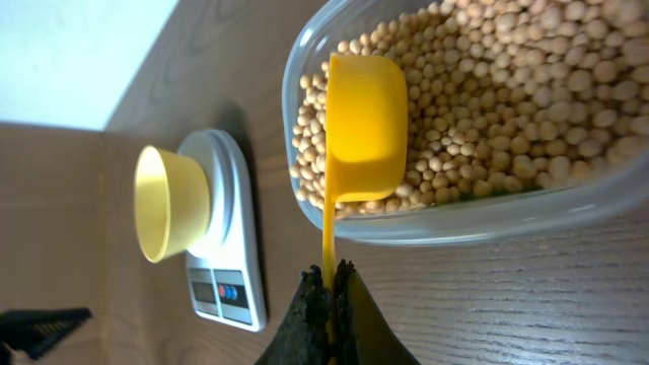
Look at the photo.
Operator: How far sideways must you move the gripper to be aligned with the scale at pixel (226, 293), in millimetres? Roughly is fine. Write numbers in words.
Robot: one hundred three millimetres left
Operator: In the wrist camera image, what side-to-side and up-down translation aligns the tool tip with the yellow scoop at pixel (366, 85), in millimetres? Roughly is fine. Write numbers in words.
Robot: sixteen millimetres right and fifty-three millimetres up
